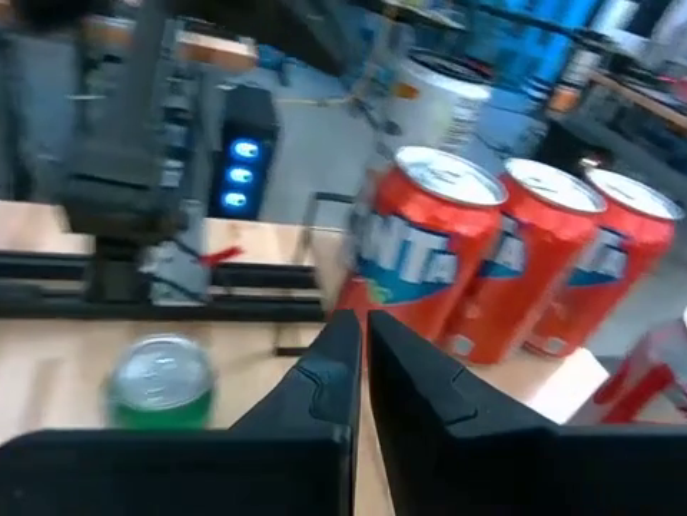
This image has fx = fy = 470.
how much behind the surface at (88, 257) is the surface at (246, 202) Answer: ~1468 millimetres
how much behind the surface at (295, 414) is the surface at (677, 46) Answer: ~2994 millimetres
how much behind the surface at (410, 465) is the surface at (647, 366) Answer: ~106 millimetres
